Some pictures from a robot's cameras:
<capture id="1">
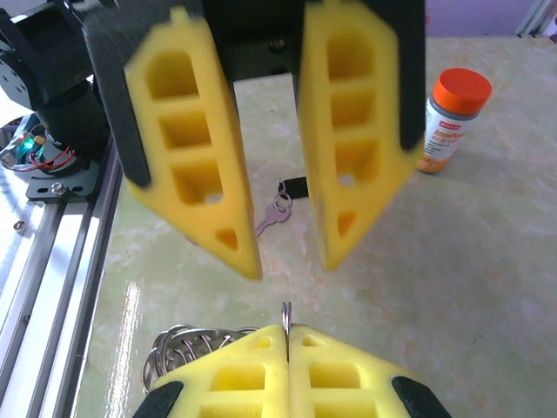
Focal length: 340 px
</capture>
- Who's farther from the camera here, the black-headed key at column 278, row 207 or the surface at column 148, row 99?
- the black-headed key at column 278, row 207
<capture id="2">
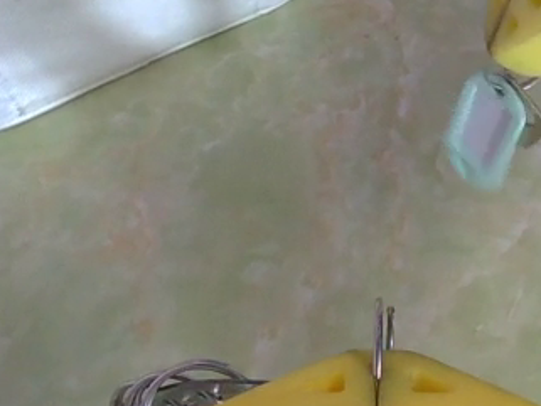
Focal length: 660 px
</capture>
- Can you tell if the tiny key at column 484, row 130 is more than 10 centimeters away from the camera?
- yes
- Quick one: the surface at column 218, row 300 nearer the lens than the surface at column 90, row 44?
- yes
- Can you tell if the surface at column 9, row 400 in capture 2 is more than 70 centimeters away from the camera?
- no
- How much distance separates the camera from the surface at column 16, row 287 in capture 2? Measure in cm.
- 34.3 centimeters
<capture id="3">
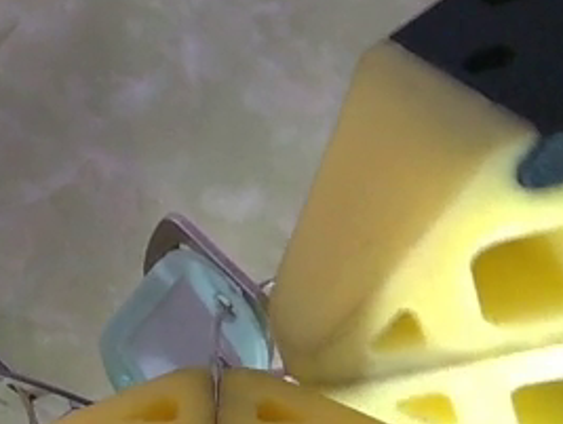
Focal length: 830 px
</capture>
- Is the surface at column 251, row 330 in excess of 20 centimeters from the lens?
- no
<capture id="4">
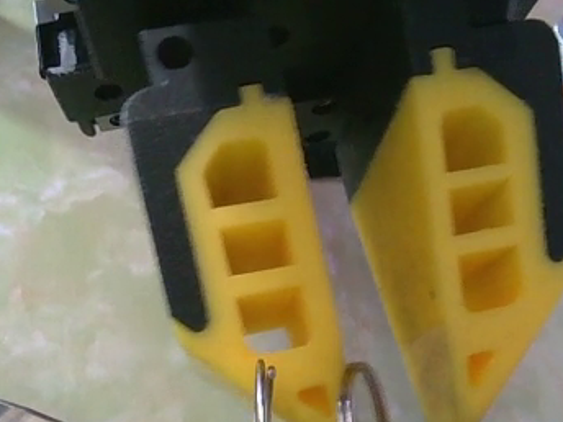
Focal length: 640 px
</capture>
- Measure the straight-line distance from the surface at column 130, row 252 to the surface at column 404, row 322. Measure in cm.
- 20.1 centimeters
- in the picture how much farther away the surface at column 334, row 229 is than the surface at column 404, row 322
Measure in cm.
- 22.3 centimeters
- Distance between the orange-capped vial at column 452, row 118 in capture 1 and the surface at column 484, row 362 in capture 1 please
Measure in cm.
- 22.7 centimeters
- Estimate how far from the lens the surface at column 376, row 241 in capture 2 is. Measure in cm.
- 31.8 centimeters
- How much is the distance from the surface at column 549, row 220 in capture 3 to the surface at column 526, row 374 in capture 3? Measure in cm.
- 1.9 centimeters
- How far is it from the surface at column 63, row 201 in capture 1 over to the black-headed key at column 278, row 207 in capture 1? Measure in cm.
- 22.7 centimeters
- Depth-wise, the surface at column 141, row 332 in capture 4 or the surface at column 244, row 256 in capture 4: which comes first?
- the surface at column 244, row 256 in capture 4
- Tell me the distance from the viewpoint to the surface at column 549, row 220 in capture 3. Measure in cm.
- 8.2 centimeters
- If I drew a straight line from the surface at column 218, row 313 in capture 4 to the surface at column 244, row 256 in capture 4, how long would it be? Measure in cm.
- 1.1 centimeters
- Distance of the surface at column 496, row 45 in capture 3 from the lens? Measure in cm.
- 9.3 centimeters
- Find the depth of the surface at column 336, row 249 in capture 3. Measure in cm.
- 9.6 centimeters
